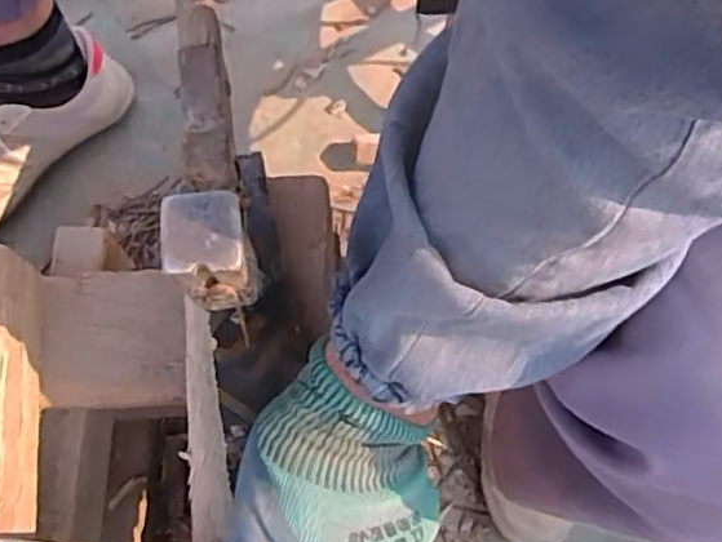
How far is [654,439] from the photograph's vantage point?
27.6 centimetres

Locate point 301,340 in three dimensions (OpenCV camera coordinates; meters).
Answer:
(-0.032, 0.037, 0.408)

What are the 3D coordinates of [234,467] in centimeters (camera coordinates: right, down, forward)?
(-6.2, 9.7, 37.5)

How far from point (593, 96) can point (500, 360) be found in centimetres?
12.1

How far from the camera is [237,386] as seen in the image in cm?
38.7

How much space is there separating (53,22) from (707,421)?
23.30 inches

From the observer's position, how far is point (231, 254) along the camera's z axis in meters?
0.286

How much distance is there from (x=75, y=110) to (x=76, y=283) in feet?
0.837

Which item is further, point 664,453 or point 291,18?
point 291,18

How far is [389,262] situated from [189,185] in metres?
0.097

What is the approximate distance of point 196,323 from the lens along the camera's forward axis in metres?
0.423

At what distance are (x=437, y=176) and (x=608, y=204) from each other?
0.065m

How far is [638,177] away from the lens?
22.3 centimetres

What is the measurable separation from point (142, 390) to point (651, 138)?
1.199 feet

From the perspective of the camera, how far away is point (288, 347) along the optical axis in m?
0.402

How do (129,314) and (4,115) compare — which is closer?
(129,314)

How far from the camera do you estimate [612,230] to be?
23.4cm

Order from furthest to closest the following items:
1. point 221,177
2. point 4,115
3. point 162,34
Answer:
point 162,34 → point 4,115 → point 221,177

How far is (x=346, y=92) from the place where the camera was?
78.6 centimetres

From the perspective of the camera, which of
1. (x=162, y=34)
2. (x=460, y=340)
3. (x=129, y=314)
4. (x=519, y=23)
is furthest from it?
(x=162, y=34)

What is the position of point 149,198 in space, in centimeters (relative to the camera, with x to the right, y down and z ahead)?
(-20.4, -7.0, 73.3)

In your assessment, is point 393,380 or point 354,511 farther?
point 354,511

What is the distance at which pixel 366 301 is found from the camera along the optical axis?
0.304m
